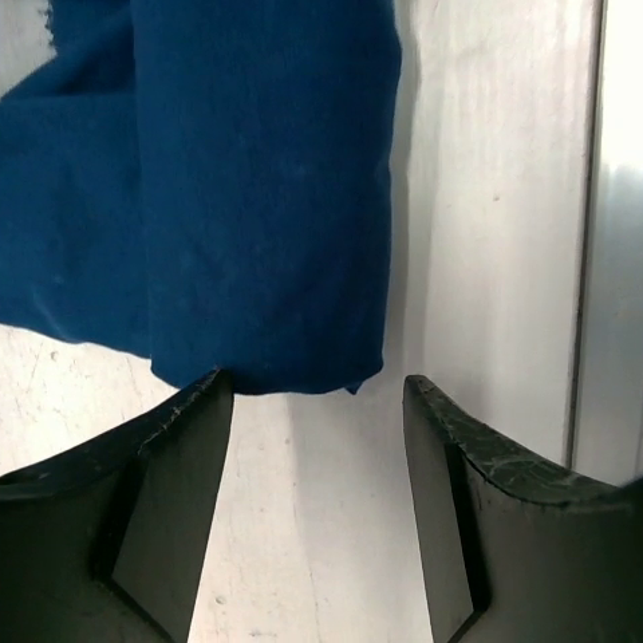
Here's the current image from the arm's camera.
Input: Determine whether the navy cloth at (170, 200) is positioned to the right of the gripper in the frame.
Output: No
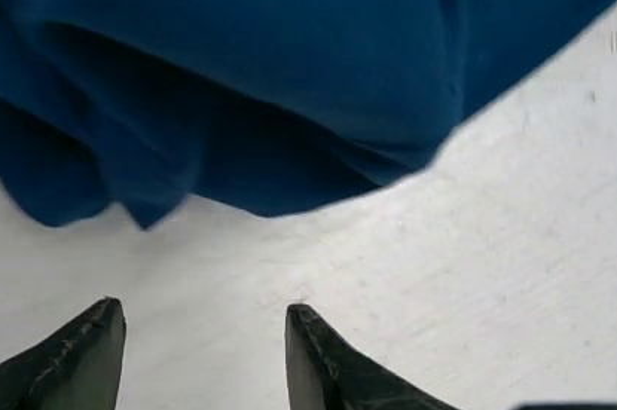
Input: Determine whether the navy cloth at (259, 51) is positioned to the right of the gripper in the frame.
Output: Yes
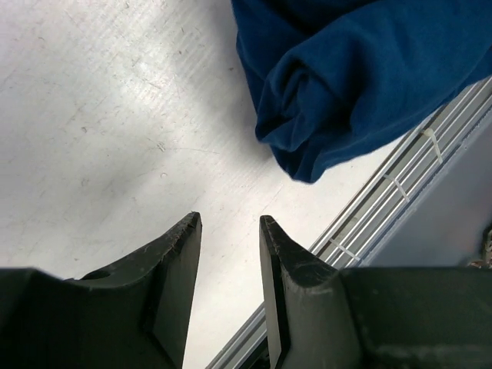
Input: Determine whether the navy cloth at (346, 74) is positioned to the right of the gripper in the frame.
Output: Yes
